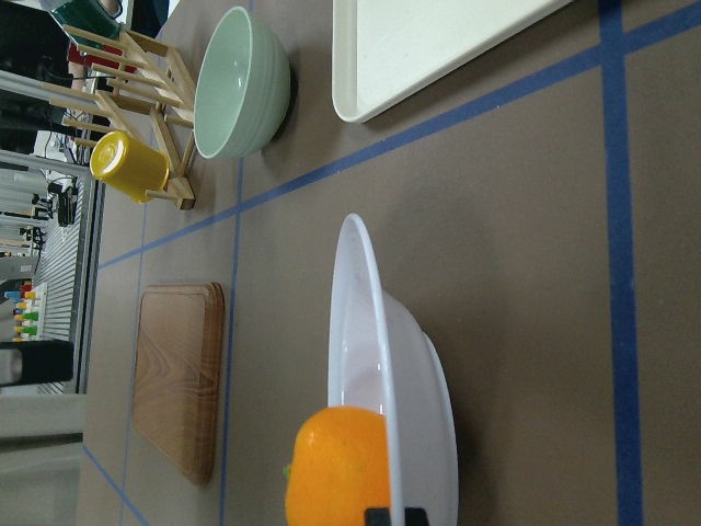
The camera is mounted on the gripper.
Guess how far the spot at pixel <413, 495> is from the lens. Roughly 6.2 inches.
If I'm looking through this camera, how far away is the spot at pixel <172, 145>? Around 29.6 inches.
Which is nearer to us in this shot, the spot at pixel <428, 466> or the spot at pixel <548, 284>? Looks like the spot at pixel <428, 466>.
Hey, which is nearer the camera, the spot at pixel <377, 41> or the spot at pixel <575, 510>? It looks like the spot at pixel <575, 510> is nearer.
